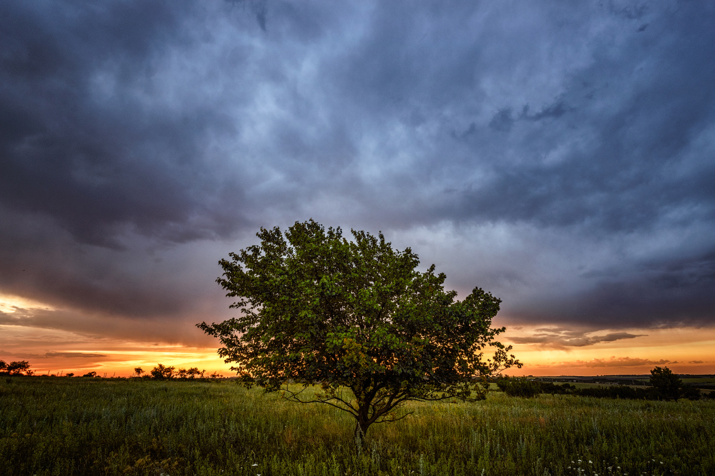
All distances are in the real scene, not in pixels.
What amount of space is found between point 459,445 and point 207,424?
10287mm

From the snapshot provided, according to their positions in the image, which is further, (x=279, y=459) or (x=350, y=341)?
(x=279, y=459)

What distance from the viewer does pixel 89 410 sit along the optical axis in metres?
15.0

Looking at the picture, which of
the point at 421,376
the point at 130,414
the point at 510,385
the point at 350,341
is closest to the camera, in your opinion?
the point at 350,341

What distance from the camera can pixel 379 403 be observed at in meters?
11.2

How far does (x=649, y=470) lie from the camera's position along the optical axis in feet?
27.3

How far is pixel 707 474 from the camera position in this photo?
8070mm

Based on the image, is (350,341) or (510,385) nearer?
(350,341)

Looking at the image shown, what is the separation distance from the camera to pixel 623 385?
46.4 metres

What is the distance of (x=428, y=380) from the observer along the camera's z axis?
28.5 feet

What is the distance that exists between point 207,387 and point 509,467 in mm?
41113

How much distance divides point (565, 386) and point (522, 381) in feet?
73.1

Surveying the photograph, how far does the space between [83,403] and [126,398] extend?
9.31 ft

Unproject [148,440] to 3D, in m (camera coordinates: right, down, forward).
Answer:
(-7.10, 6.90, 10.38)

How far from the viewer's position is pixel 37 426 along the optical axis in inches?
456

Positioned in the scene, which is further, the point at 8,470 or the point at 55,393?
the point at 55,393

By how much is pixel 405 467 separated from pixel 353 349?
3.34 metres

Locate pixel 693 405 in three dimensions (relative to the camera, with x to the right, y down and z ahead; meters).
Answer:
(29.48, 14.70, 26.75)

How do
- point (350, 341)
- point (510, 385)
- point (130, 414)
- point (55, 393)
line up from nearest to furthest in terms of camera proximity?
point (350, 341), point (130, 414), point (55, 393), point (510, 385)

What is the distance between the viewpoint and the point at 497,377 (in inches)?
356

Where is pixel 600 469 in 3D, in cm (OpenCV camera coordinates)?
(671, 638, 841)

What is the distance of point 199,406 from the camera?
18.9 metres

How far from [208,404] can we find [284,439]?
37.9 feet
